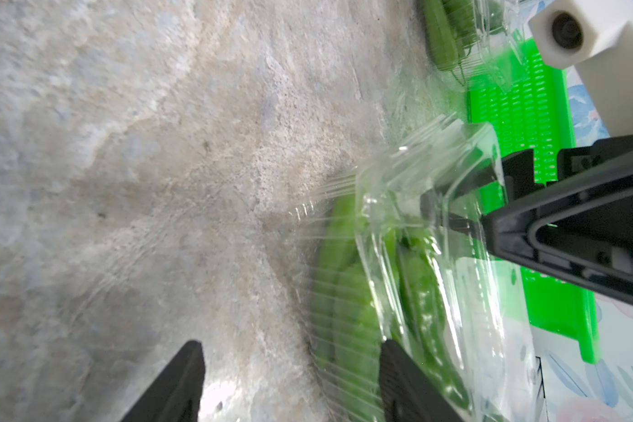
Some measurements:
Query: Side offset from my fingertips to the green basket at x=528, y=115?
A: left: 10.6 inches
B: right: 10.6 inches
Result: B: right: 10.6 inches
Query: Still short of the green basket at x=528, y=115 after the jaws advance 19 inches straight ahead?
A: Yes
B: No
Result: B: No
